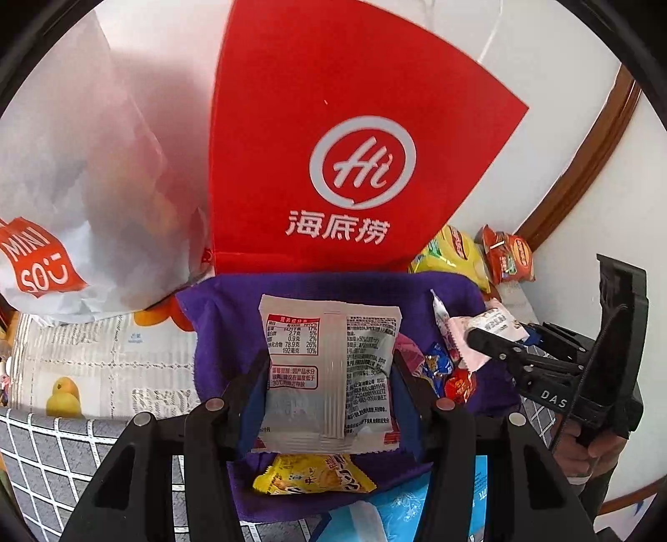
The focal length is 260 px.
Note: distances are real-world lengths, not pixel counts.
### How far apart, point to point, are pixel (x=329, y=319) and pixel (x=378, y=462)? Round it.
It's about 16 centimetres.

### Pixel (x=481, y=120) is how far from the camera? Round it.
The depth is 14 centimetres.

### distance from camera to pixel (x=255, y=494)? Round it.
Approximately 14 centimetres.

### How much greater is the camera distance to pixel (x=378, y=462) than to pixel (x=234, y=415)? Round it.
11 centimetres behind.

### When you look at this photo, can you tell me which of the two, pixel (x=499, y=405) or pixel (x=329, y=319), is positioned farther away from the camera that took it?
The more distant is pixel (x=499, y=405).

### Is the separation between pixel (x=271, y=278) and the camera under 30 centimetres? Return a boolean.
True

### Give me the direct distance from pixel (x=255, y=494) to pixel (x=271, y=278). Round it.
Best guess: 19 centimetres.

